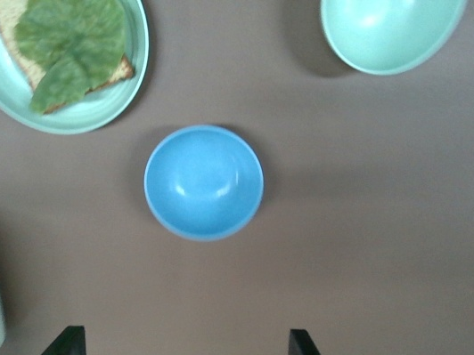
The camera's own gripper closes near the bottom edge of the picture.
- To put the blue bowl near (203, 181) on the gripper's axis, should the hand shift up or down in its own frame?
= up
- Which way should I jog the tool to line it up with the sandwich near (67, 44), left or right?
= left
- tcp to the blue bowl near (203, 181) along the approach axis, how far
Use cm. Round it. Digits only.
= 28
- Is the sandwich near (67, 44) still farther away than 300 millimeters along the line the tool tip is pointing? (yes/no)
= no
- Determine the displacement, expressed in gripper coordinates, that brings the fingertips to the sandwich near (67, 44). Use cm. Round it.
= left 14; up 22; forward 21
